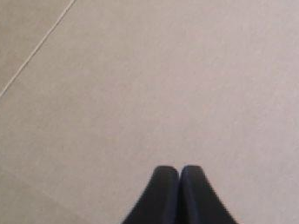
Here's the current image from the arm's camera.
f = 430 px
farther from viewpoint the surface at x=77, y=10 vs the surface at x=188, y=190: the surface at x=77, y=10
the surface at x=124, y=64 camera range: 35 centimeters
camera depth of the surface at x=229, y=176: 33 centimeters
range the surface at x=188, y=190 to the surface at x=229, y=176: 24 centimeters
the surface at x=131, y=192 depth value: 33 centimeters
